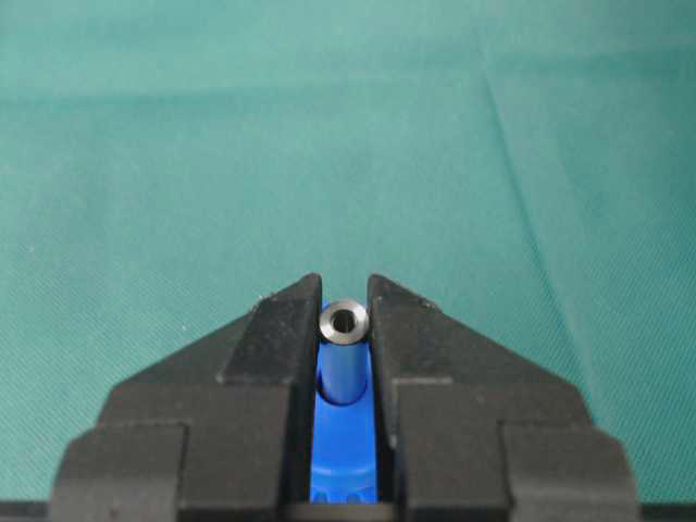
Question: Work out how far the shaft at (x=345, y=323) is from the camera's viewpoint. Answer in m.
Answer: 0.150

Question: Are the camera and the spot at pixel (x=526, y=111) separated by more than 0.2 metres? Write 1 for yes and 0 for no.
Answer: 1

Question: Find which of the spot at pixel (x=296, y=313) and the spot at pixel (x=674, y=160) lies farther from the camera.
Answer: spot at pixel (x=674, y=160)

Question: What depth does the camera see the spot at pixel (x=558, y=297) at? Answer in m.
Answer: 0.254

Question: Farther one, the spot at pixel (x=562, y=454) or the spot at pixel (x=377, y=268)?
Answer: spot at pixel (x=377, y=268)

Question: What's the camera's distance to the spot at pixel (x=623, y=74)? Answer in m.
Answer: 0.314

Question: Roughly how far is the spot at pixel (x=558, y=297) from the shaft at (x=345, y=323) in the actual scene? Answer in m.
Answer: 0.129

